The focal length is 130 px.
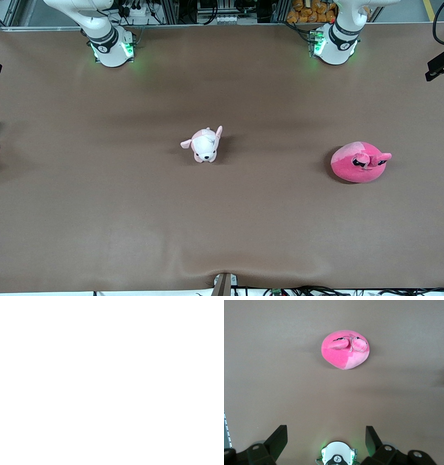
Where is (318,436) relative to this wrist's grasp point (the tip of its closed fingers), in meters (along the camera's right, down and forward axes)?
(-0.079, 0.219, 0.550)

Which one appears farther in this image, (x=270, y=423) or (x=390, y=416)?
(x=270, y=423)

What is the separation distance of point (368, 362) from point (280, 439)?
1.689 ft

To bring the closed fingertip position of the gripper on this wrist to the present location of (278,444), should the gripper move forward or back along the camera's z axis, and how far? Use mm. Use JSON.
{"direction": "back", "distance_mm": 37}

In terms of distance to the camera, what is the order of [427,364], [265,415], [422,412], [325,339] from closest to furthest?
[325,339]
[427,364]
[422,412]
[265,415]

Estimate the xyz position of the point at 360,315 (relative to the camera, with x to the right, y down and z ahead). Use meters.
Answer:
(0.104, -0.277, 0.532)

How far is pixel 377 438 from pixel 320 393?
532 millimetres

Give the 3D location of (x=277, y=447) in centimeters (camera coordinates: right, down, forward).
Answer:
(-5.5, 6.1, 12.6)

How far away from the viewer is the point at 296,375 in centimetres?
62.8

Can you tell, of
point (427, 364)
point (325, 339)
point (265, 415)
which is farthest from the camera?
point (265, 415)

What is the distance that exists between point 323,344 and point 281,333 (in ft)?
0.716

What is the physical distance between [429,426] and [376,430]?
0.253 meters

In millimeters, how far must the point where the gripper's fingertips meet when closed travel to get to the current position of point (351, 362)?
349

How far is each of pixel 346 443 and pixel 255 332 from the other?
697mm

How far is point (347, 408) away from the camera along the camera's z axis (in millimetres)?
653

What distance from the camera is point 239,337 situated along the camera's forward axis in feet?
1.965

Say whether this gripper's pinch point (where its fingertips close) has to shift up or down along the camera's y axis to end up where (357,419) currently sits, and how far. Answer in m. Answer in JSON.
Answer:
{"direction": "down", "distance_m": 0.115}

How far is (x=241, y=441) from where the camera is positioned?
773 millimetres

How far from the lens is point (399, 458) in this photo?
3.95 inches

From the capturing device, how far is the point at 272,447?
0.116 metres

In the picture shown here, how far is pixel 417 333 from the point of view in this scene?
21.01 inches

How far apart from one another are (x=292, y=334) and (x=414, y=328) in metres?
0.504

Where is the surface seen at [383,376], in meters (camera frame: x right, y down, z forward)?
(0.219, -0.035, 0.594)

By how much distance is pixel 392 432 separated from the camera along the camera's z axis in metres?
0.670

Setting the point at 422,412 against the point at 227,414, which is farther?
the point at 227,414

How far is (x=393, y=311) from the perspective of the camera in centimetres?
51.8
